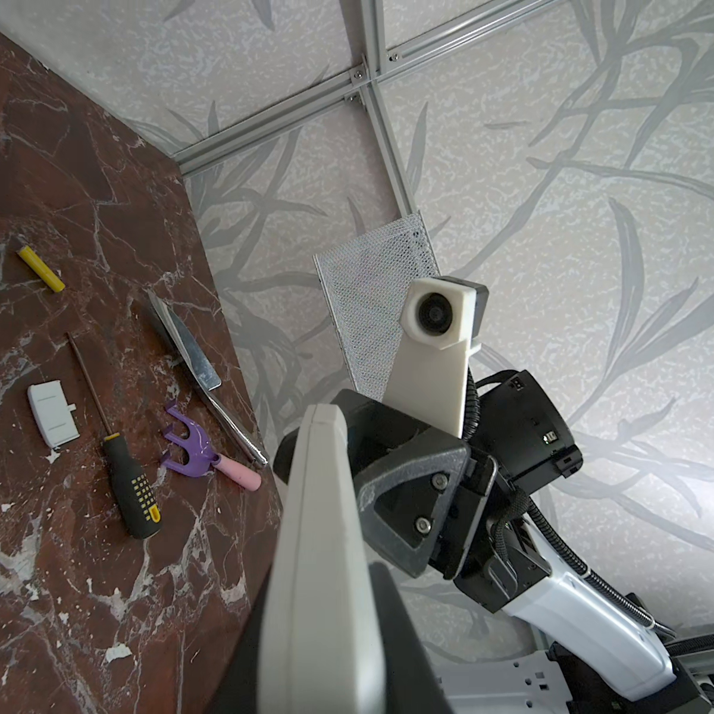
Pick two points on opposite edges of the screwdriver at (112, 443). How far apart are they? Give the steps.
Physical size ≈ 19.0 cm
Edge pixels: (68, 333), (149, 535)
Apparent size = √((149 − 68)² + (535 − 333)²) = 218 px
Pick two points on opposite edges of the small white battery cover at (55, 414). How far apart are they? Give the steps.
Physical size ≈ 4.9 cm
Edge pixels: (46, 383), (64, 442)
Apparent size = √((64 − 46)² + (442 − 383)²) = 62 px
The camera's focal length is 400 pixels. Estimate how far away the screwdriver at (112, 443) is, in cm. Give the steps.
Distance = focal length × physical size ÷ apparent size = 400 × 19.0 ÷ 218 = 34.9 cm
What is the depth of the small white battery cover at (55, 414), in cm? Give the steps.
Distance = focal length × physical size ÷ apparent size = 400 × 4.9 ÷ 62 = 31.6 cm
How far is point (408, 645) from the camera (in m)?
0.067
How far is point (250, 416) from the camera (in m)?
0.704
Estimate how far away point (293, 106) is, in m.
0.706
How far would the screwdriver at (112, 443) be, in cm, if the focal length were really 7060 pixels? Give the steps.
Distance = focal length × physical size ÷ apparent size = 7060 × 19.0 ÷ 218 = 615.3 cm
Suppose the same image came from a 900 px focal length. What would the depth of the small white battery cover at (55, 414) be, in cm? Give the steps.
Distance = focal length × physical size ÷ apparent size = 900 × 4.9 ÷ 62 = 71.1 cm
